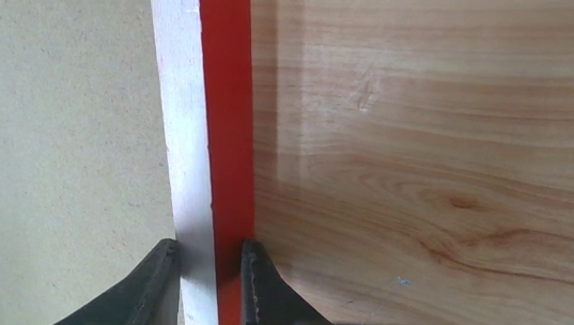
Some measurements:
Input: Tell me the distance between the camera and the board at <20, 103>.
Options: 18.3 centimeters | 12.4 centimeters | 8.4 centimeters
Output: 18.3 centimeters
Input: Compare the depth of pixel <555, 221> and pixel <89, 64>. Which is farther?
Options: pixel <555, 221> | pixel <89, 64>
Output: pixel <89, 64>
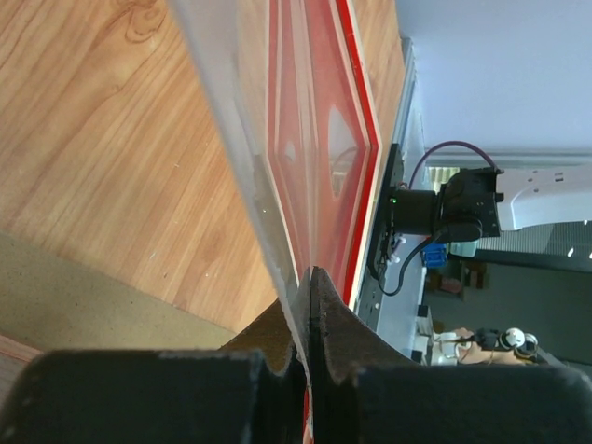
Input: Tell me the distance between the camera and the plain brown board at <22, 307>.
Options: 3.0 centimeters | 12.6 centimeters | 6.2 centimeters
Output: 12.6 centimeters
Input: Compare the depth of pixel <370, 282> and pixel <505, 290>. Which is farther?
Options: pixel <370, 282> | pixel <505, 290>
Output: pixel <505, 290>
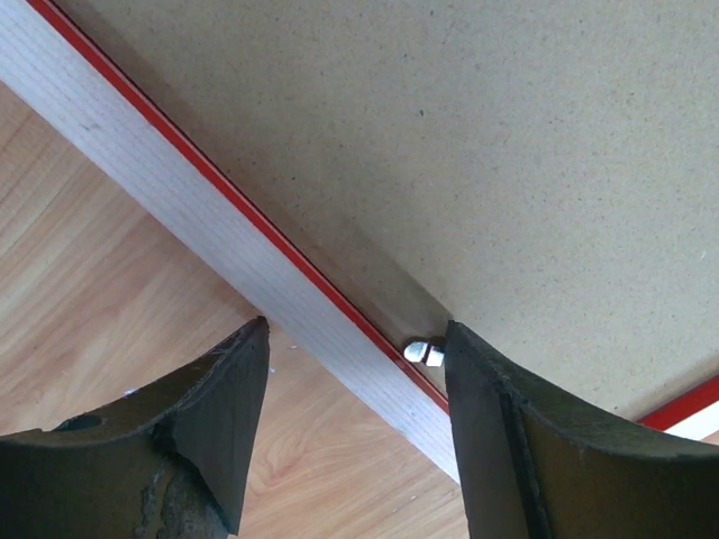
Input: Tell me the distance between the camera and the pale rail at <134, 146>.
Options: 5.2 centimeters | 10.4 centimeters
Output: 10.4 centimeters
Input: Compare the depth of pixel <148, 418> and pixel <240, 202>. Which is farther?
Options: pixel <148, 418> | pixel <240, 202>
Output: pixel <240, 202>
